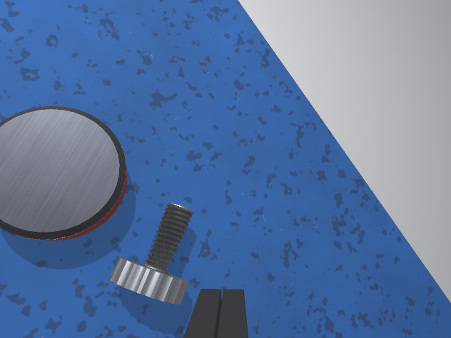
Input: how far ahead along the gripper direction is the can
Output: 2.8 inches
Input: is the gripper right of the can
Answer yes or no.
Output: yes
Input: What advance is still needed to bring the fingertips level with the bolt?
Output: 2.9 inches
Input: How much up or down, in tool terms, separates the jaws' aim from the point at x=41, y=159?
Output: up by 2.0 inches
Input: What move in the plane at right angles to the fingers makes the tool tip face the point at x=53, y=326 head-on?
Output: left by 4.5 inches, then down by 2.2 inches
Input: how much do we translate the arm in the plane at right angles to the fingers to target the point at x=11, y=223
Output: left by 4.9 inches, then up by 0.7 inches
Input: How much approach distance remains between the fingertips and the point at x=41, y=159?
Output: 2.9 inches
Input: From the fingertips, how far forward (along the gripper axis) is the point at x=53, y=326?
Output: 2.5 inches
